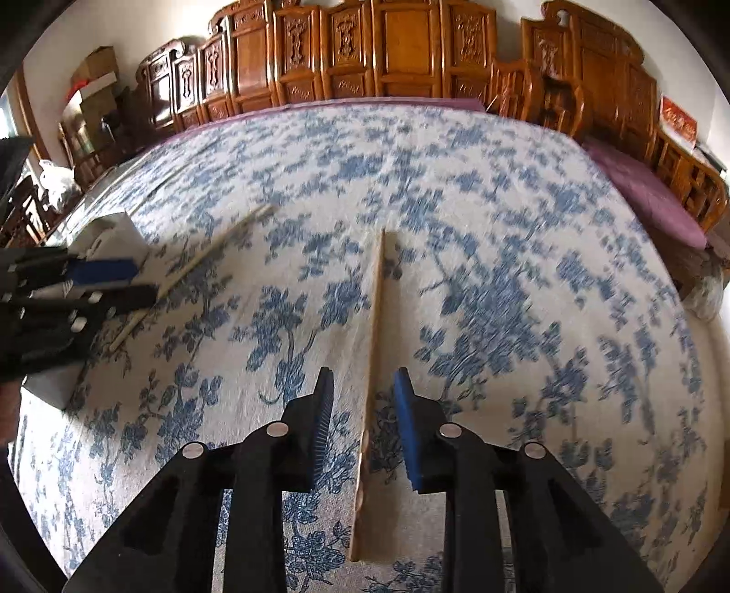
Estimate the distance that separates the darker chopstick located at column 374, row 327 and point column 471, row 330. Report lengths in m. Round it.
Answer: Roughly 0.06 meters.
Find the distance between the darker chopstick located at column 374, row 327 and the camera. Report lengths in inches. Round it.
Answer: Roughly 6 inches.
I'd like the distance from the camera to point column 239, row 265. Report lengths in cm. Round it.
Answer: Roughly 20 centimeters.
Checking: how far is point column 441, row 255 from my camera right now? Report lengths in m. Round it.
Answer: Roughly 0.19 meters.
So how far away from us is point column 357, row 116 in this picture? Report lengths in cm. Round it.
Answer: Roughly 40 centimeters.
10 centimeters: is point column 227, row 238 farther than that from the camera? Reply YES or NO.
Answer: YES.
